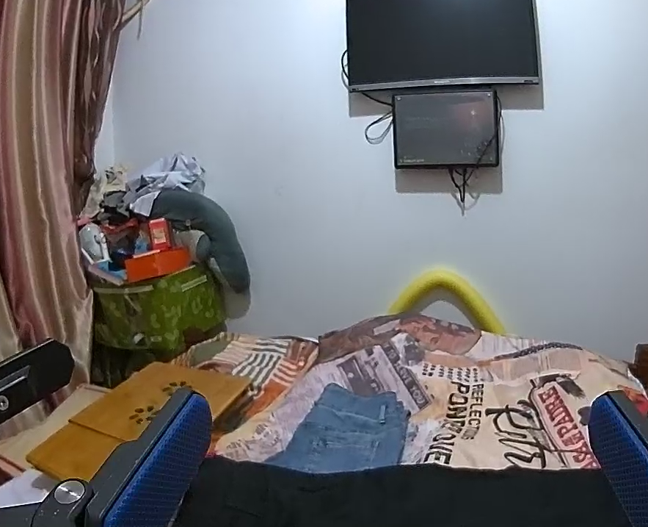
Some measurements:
Query: Can you see whether the point at (133, 6) or the point at (624, 32) is farther from the camera?
Result: point at (133, 6)
Query: How far from the point at (593, 242) is the point at (221, 24), in metres?
Result: 1.88
Query: How far does the point at (441, 6) sit from the point at (624, 32), in metres?
Result: 0.73
Query: For this image, determine the depth of the point at (334, 245). Measure in metres.
Result: 1.90
Query: What is the distance between the camera and the point at (221, 24), in metres?
Result: 1.88
Query: Along the viewing direction, how far away is the point at (593, 242), in metres?
Result: 1.52
Query: Checking: how far is the point at (133, 6) from the point at (622, 210), in metres?
Result: 2.57
Query: How far back from the lens is the point at (441, 6), in metres?
Result: 1.47
